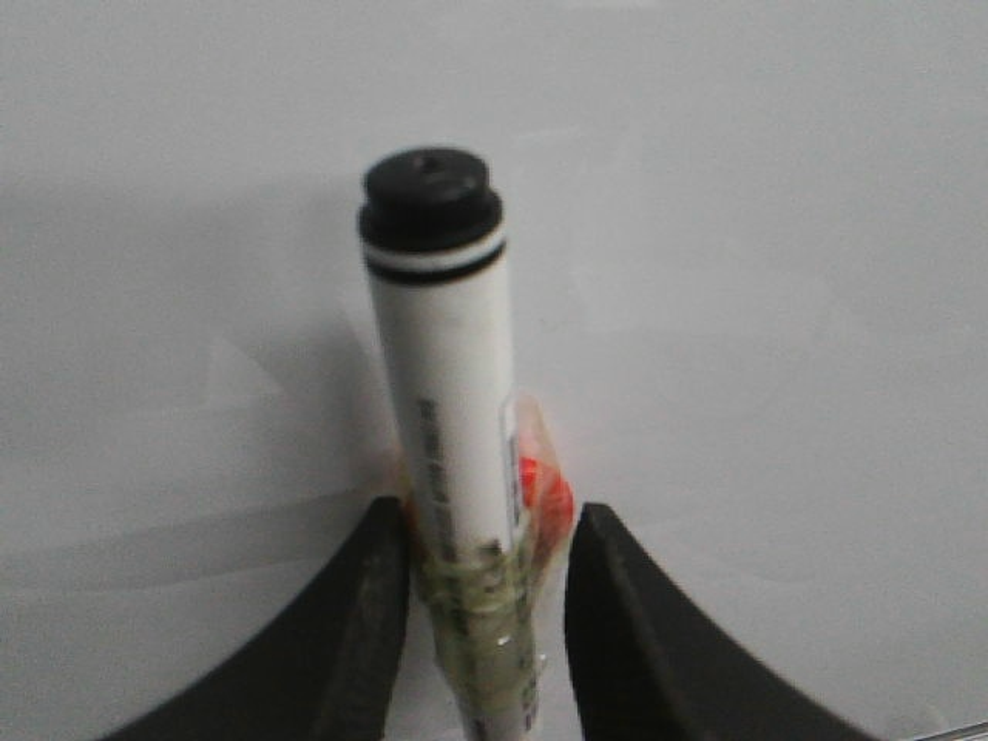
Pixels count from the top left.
[request] Tell me how to nudge the arm so it's aiming right at the marker at <450, 403>.
[reply] Left 0.5 cm, up 3.4 cm.
[request] What's the distance to the marker at <450, 403> from the camera position?
[reply] 8.8 cm.
